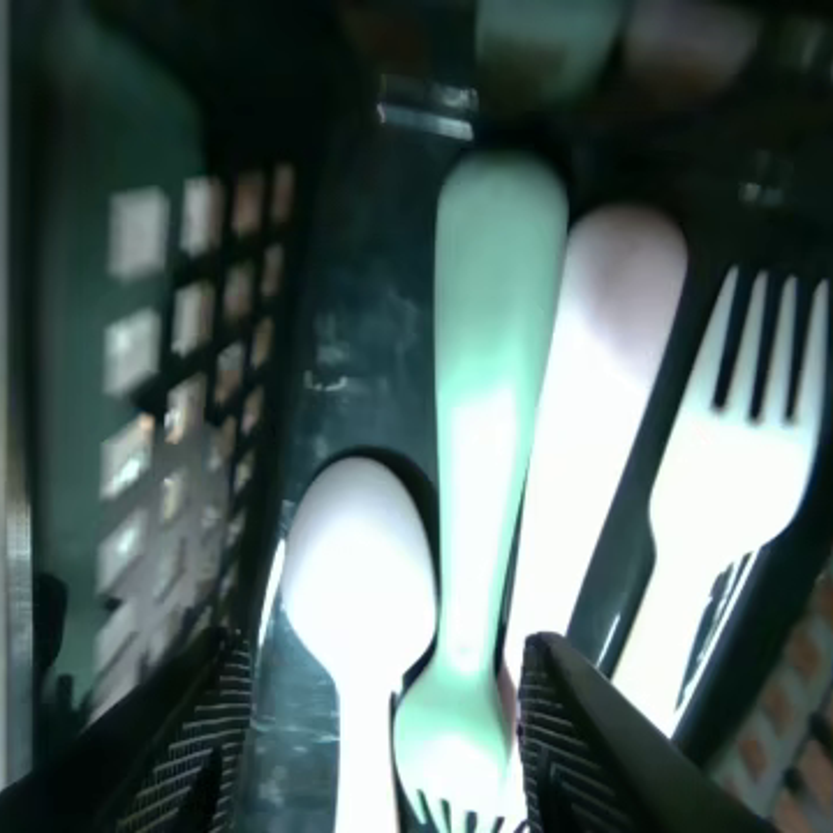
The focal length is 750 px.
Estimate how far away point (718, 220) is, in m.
0.125
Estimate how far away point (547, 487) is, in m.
0.143
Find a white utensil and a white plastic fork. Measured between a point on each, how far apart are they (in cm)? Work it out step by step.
White utensil: at (357, 568), depth ≈ 15.3 cm
White plastic fork: at (739, 452), depth ≈ 13.6 cm
Gap across the image ≈ 7.4 cm
Depth gap = 15.3 − 13.6 = 1.7 cm
Total distance = √(gap across the image² + depth gap²) = √(7.4² + 1.7²) = 7.6 cm
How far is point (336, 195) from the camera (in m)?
0.127
